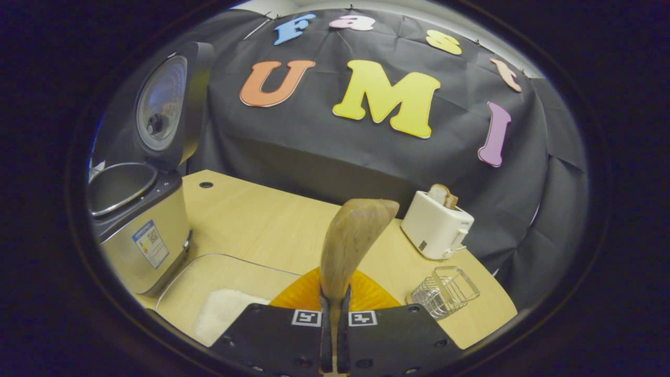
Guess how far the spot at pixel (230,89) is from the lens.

53.8 cm

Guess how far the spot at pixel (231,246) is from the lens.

27.8 cm

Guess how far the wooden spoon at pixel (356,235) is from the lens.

8.6 cm

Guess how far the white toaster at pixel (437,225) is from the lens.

39.3 cm

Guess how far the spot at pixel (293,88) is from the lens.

53.0 cm

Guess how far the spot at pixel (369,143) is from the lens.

54.8 cm

